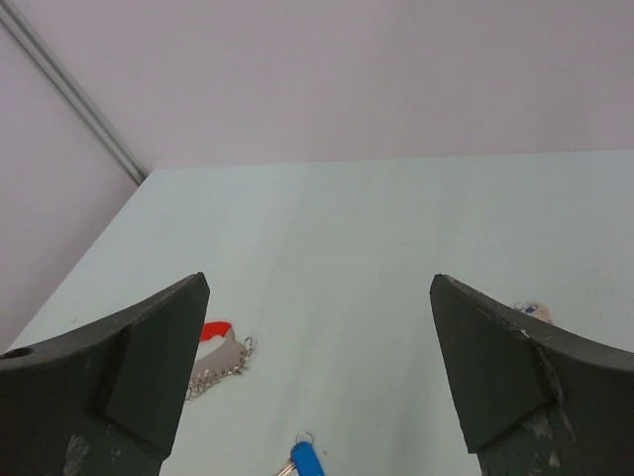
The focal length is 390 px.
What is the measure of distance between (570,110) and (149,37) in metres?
0.617

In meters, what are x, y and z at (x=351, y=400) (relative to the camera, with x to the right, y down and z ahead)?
(0.031, 0.167, 0.405)

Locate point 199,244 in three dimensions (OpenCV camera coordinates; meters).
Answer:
(-0.204, 0.006, 0.647)

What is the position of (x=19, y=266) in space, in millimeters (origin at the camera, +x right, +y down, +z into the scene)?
(-538, 45, 680)

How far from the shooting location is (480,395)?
0.343 ft

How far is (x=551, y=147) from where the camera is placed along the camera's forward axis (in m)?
0.535

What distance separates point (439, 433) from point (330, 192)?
1.265 feet

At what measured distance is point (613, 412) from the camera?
5.7 cm

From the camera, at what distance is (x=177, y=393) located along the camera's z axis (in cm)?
12.0

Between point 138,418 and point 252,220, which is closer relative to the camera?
point 138,418

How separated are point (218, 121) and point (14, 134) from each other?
352 millimetres

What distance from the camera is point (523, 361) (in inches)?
3.24

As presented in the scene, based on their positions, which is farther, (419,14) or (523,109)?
(523,109)

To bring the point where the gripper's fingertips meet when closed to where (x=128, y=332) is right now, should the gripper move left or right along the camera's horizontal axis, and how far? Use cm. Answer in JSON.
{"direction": "left", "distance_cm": 4.5}

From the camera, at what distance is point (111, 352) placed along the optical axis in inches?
3.27

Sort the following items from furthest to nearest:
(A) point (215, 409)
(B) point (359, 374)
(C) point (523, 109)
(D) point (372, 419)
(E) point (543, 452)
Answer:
(C) point (523, 109), (A) point (215, 409), (B) point (359, 374), (D) point (372, 419), (E) point (543, 452)

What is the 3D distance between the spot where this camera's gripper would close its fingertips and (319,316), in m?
0.342

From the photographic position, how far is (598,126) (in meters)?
0.494

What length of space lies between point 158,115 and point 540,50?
2.072ft

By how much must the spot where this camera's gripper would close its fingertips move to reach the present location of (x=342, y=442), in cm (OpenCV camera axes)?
(2.1, 18.3, 23.0)

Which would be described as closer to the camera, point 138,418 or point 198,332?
point 138,418

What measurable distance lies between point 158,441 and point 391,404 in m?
0.325

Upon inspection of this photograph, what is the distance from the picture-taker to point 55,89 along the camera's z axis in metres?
0.722

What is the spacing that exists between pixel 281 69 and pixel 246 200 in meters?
0.228

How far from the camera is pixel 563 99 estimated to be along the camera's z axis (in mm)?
483

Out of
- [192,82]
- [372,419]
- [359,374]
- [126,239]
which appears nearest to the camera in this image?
[372,419]

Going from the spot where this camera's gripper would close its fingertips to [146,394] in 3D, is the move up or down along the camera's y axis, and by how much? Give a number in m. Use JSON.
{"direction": "down", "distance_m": 0.023}
